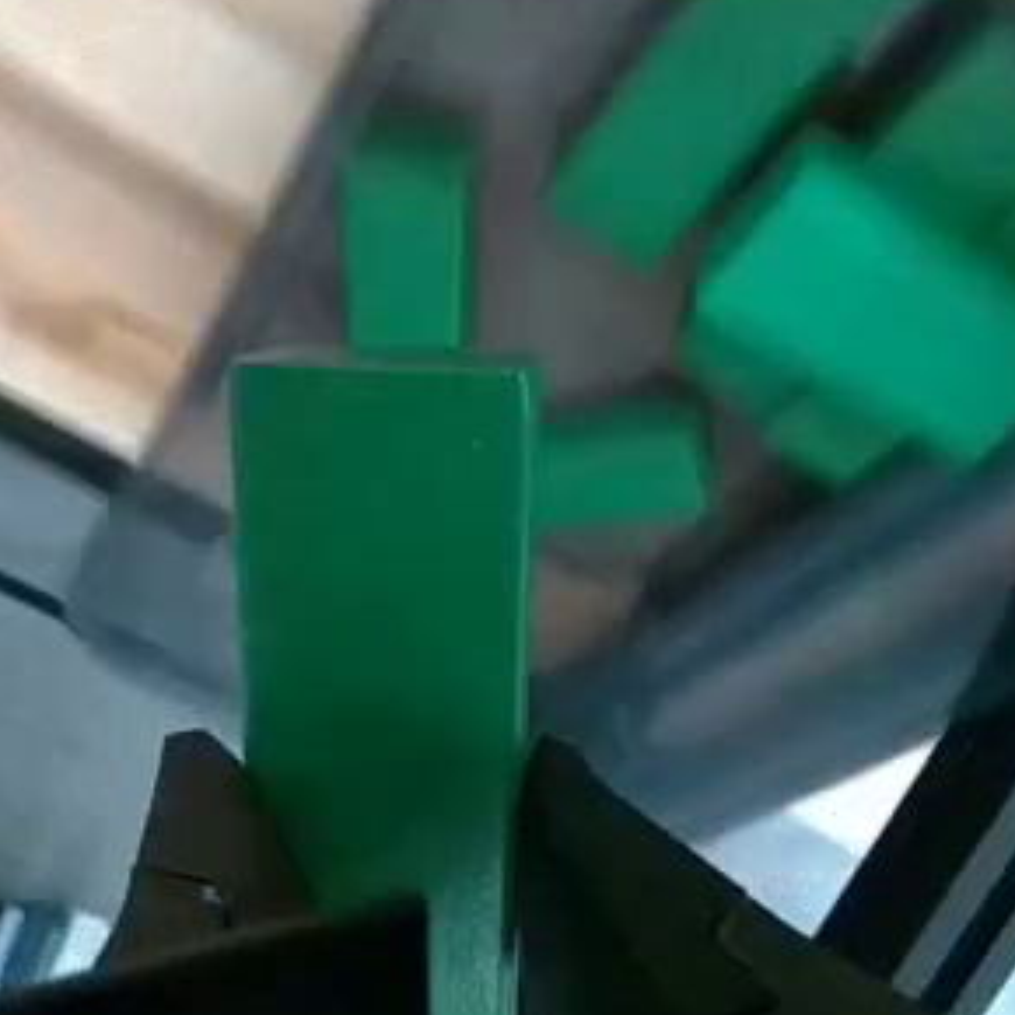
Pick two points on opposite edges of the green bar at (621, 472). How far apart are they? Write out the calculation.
True span ≈ 2.7 cm
Endpoints: (619, 408), (624, 524)
Apparent span = √((624 - 619)² + (524 - 408)²) = 116 px
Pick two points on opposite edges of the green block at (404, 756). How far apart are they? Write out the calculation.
True span ≈ 2.4 cm
Endpoints: (246, 756), (523, 756)
Apparent span = 523 - 246 = 277 px
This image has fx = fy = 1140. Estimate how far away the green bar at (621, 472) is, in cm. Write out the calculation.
Distance from the camera = focal length × true span / apparent span = 1140 × 2.7 / 116 = 26.5 cm
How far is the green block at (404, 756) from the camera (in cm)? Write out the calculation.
Distance from the camera = focal length × true span / apparent span = 1140 × 2.4 / 277 = 9.9 cm
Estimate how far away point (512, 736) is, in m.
0.099
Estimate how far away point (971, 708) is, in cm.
18.8
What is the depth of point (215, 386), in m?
0.284
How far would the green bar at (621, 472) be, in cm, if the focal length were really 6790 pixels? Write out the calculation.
Distance from the camera = focal length × true span / apparent span = 6790 × 2.7 / 116 = 158.0 cm
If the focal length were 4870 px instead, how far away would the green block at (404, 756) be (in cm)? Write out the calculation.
Distance from the camera = focal length × true span / apparent span = 4870 × 2.4 / 277 = 42.2 cm
